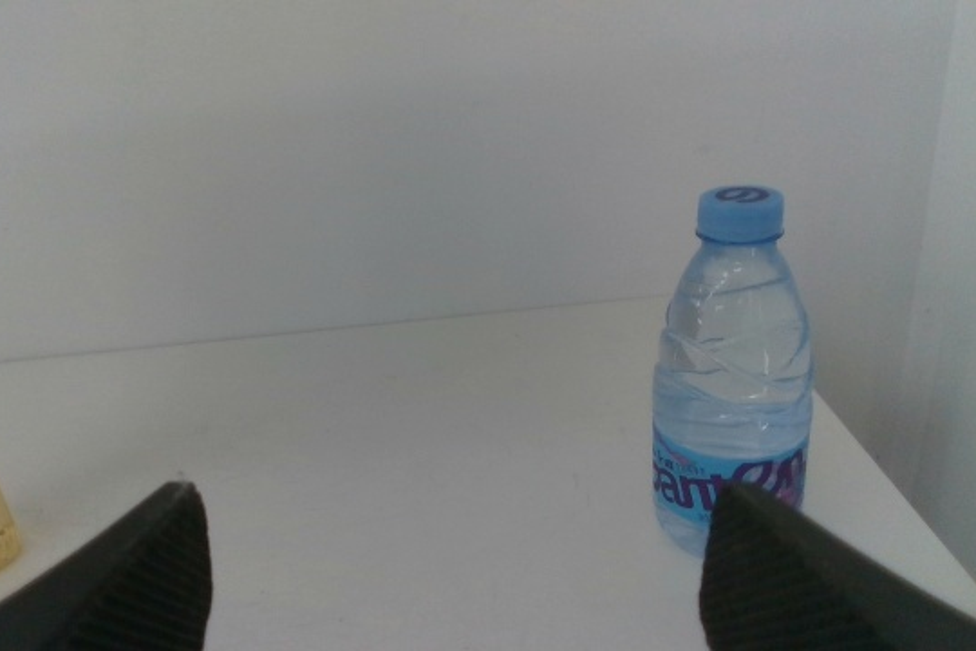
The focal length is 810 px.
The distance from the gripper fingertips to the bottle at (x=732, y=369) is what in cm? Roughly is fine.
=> 25
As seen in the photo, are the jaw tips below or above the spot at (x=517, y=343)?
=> below
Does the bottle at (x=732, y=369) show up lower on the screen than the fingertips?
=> no
